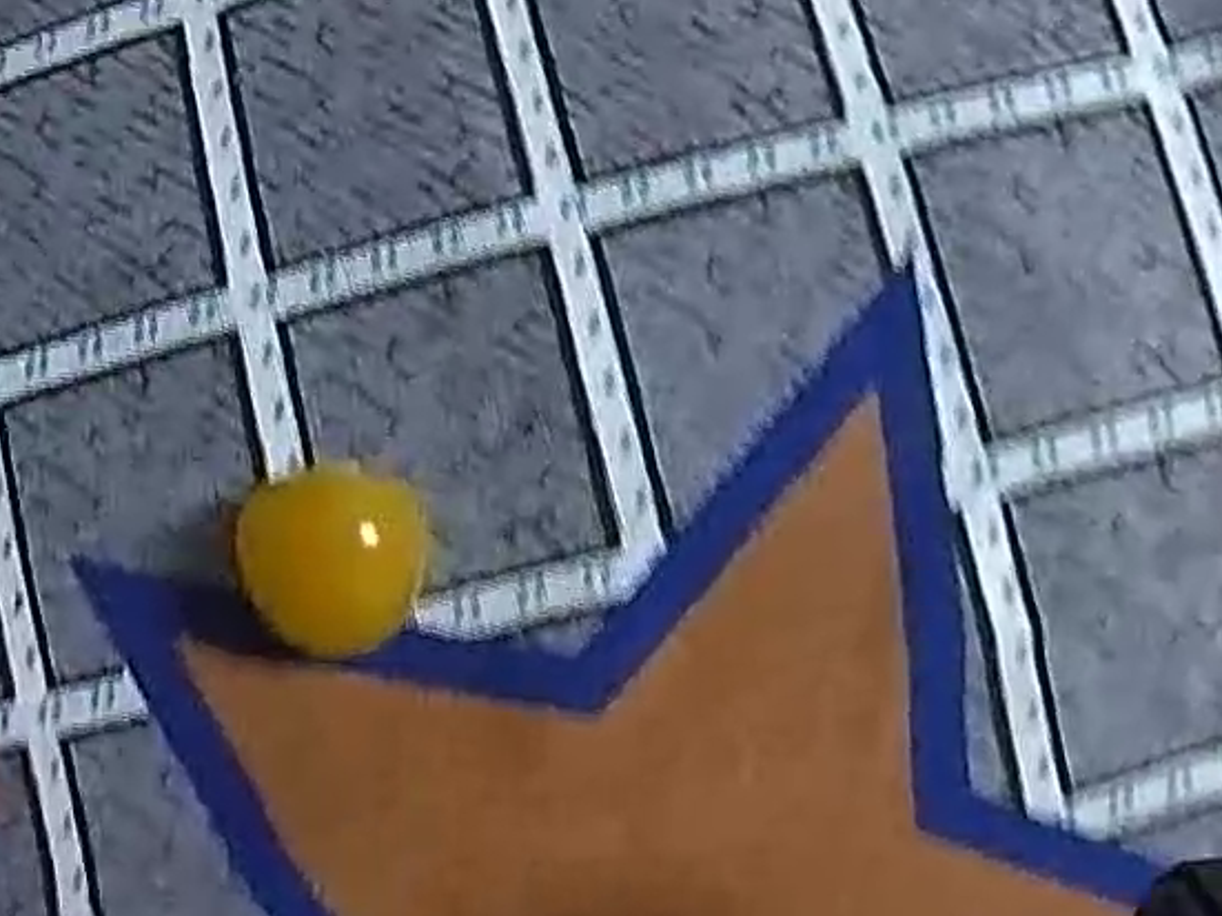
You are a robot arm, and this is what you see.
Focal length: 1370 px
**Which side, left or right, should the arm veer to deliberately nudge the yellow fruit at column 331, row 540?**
left

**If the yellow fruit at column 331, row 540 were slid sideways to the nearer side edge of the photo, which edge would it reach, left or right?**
left

